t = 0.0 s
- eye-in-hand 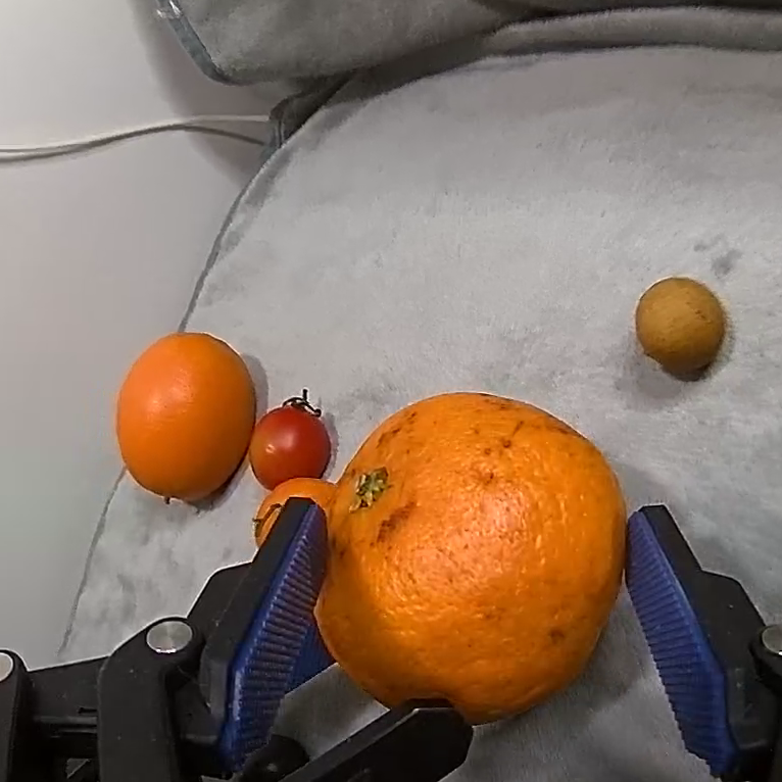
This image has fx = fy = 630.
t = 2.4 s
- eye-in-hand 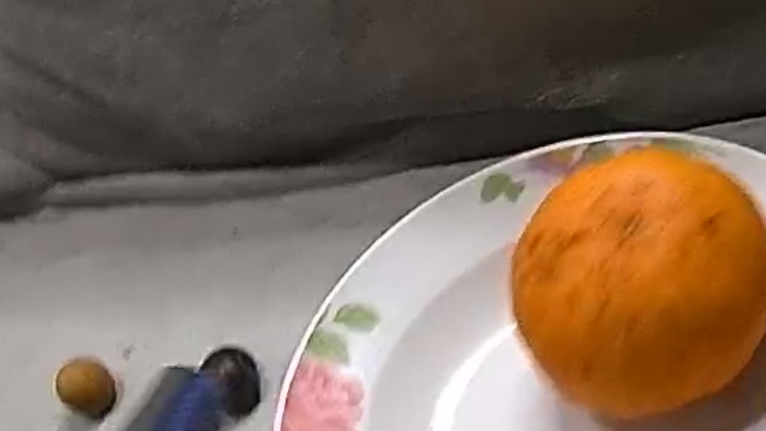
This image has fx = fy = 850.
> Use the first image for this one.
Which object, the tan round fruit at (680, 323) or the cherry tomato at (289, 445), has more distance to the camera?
The cherry tomato
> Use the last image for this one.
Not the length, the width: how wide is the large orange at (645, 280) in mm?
72mm
